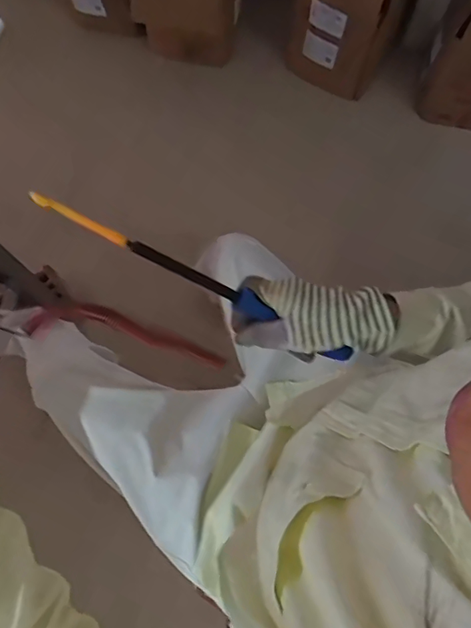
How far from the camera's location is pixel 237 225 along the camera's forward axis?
1.202 m

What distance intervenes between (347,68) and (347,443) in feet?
3.939

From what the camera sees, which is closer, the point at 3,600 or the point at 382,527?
the point at 382,527

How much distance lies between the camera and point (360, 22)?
44.51 inches

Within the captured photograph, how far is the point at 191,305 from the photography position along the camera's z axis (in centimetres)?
131.8

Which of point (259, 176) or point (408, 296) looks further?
point (259, 176)

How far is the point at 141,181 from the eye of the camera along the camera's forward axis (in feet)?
3.945

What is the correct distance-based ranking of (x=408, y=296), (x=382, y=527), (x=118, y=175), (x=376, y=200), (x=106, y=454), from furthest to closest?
(x=118, y=175), (x=376, y=200), (x=106, y=454), (x=408, y=296), (x=382, y=527)

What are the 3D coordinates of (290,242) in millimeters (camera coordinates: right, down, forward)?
(138, -179, 1189)

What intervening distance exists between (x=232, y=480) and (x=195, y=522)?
0.063 m

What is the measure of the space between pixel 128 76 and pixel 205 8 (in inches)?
10.61

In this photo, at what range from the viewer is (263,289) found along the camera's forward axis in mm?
413

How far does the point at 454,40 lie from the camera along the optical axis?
108.5 cm

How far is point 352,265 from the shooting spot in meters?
1.173

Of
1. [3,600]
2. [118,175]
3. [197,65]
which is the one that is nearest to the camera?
[3,600]

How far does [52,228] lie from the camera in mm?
1280

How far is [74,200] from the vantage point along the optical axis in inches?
49.97

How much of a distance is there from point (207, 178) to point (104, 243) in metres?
0.359

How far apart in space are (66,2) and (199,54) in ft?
1.522

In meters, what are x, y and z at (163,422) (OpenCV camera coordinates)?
(-0.090, 0.136, 0.594)

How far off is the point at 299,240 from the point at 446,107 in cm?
51.4

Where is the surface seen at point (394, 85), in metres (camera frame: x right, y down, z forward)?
(0.446, -0.640, 1.328)

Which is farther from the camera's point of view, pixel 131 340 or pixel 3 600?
pixel 131 340
